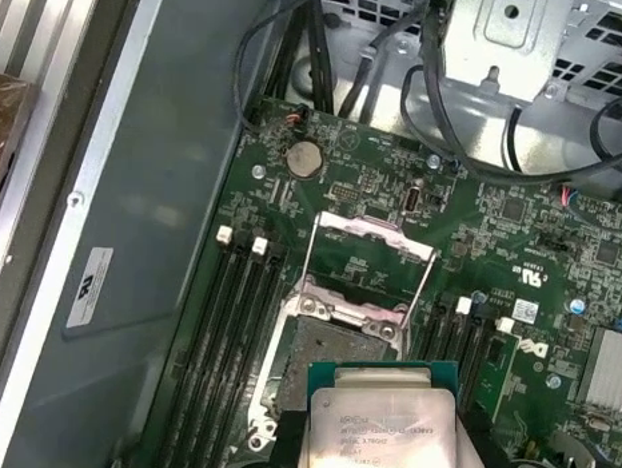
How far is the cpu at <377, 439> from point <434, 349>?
roughly 146 mm

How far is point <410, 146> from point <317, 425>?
roughly 190 mm

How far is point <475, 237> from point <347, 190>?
roughly 78 mm

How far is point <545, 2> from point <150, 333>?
roughly 242 mm

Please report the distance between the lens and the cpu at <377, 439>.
Maybe 153 mm.

